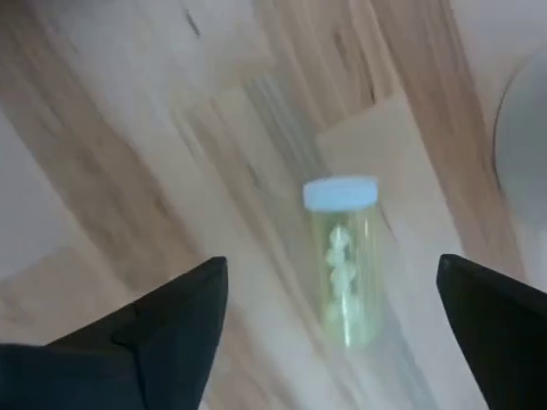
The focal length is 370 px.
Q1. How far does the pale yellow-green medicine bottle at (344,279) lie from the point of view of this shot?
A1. 0.156 meters.

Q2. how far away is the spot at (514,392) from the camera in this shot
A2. 0.069 meters.

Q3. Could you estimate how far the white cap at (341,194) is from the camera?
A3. 0.143 meters.

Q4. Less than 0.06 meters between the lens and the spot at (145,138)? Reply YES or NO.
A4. NO.

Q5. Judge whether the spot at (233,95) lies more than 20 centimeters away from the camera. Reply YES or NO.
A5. NO.

